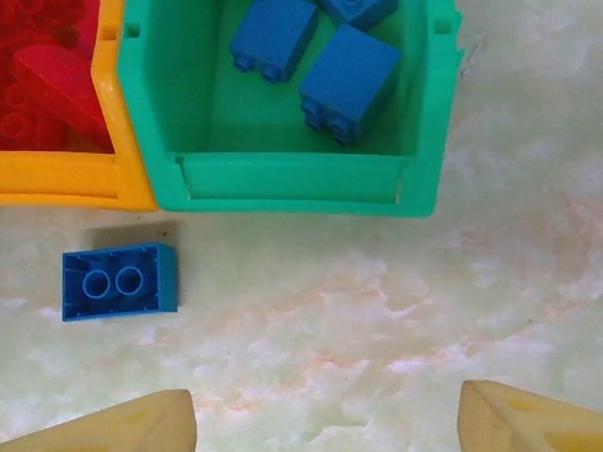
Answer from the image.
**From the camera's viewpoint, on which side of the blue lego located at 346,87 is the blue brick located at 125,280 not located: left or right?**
right

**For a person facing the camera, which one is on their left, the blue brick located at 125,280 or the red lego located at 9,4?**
the blue brick

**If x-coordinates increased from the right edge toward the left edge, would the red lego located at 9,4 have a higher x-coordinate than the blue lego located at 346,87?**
yes

